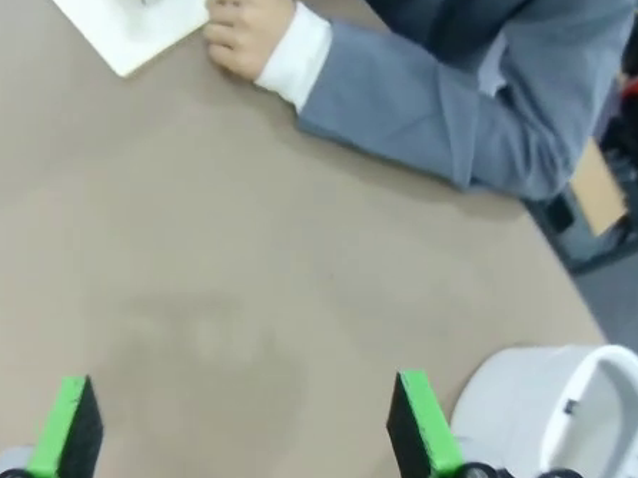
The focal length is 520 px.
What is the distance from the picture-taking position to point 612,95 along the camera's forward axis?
182.4cm

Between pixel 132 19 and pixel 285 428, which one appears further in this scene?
pixel 132 19

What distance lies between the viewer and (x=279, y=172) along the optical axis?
17.16 inches

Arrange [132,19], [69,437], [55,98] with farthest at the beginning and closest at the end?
[132,19] → [55,98] → [69,437]

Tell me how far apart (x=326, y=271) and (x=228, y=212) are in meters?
0.10

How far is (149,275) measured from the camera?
0.39 m

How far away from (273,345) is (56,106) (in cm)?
27.4

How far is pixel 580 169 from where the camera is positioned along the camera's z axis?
1.13m

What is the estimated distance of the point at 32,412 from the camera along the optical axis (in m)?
0.35

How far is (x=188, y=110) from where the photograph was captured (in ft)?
1.39

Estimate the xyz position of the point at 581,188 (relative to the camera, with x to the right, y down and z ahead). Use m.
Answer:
(0.623, -0.125, 1.124)

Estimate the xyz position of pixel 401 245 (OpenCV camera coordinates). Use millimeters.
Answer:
(72, 5, 453)

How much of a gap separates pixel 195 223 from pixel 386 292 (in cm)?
17.1

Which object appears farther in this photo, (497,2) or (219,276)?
(497,2)

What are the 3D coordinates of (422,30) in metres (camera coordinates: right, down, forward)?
(0.112, -0.223, 0.520)

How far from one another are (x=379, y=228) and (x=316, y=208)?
0.06 meters

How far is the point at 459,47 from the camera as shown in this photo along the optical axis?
1.701 ft

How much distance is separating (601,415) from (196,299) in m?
0.38

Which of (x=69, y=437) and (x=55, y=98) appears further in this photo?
(x=55, y=98)

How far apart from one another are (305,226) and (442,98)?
0.16 m

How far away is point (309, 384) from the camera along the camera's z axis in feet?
1.35

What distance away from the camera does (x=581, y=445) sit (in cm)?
42.1

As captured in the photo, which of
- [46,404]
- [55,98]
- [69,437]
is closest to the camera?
[69,437]
